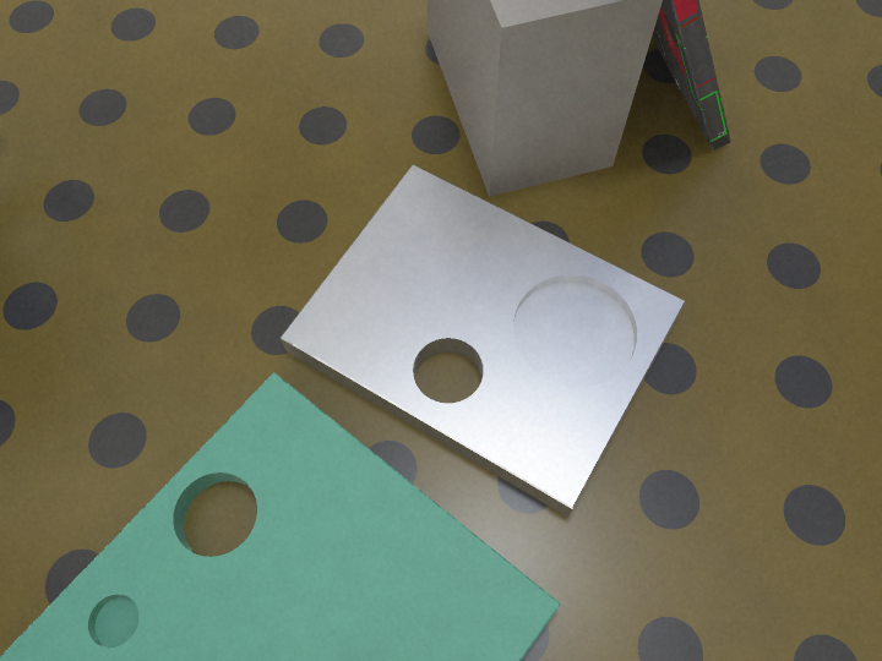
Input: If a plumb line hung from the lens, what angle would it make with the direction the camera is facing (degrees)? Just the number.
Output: 25
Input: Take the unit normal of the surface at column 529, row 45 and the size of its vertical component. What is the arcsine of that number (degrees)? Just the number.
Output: 0
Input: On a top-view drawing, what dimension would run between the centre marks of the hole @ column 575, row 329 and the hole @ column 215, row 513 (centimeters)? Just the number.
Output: 12.8
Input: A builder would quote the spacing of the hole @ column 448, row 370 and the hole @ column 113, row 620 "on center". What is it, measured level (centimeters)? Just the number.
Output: 12.3
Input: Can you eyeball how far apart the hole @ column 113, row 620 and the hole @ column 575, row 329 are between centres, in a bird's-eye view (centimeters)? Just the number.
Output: 16.6
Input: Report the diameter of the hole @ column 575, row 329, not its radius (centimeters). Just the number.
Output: 4.1
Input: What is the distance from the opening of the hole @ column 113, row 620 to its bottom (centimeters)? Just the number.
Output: 0.5
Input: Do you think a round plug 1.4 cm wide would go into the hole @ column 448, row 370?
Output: Yes.
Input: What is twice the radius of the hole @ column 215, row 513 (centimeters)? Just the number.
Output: 2.5
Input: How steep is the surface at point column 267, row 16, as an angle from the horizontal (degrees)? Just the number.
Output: 0
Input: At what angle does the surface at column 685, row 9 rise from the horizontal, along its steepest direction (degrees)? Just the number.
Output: 90
